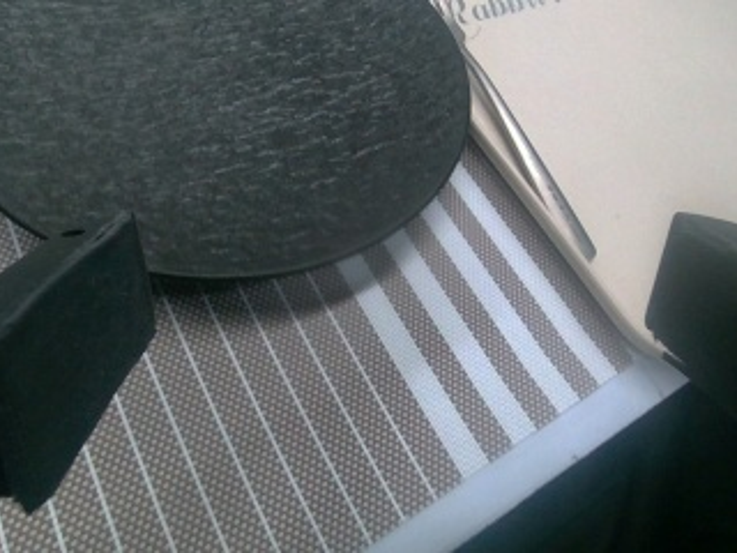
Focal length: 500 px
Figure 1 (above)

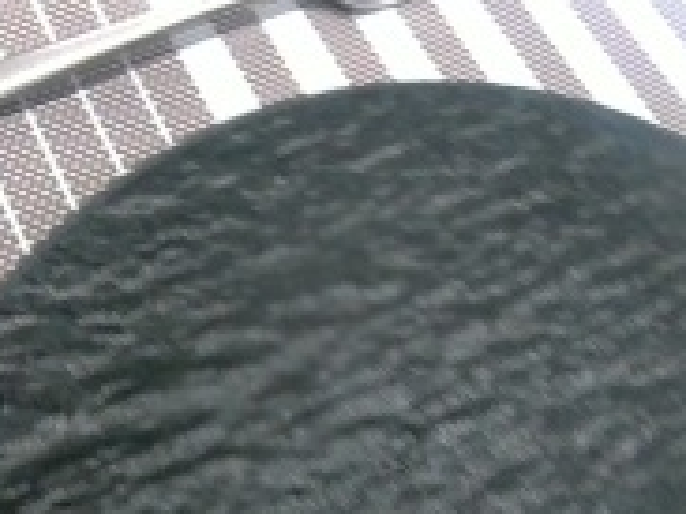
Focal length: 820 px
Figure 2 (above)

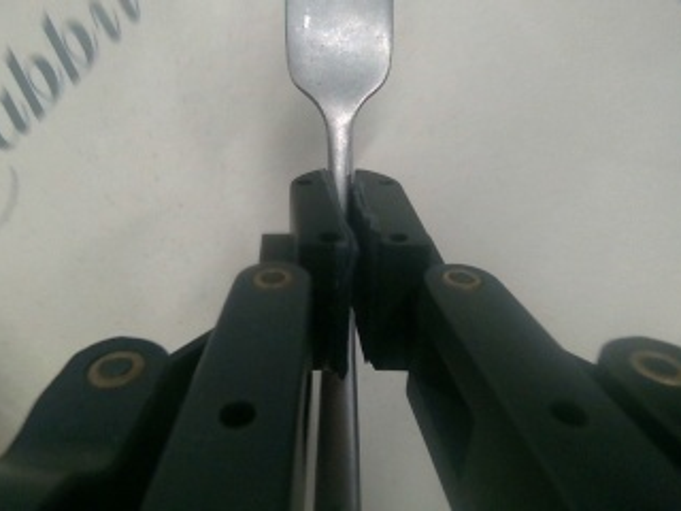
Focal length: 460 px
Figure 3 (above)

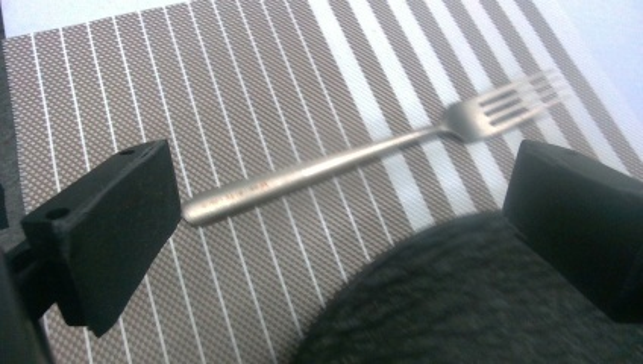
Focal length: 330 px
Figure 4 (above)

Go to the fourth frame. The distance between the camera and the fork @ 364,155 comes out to 161 millimetres.
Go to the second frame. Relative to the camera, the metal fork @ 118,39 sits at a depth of 202 millimetres.
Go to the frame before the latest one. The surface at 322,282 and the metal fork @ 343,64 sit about 56 millimetres from each other.
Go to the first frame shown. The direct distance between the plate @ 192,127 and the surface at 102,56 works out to 51 millimetres.
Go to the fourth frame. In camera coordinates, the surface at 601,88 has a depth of 187 millimetres.
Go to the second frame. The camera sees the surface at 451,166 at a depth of 172 millimetres.
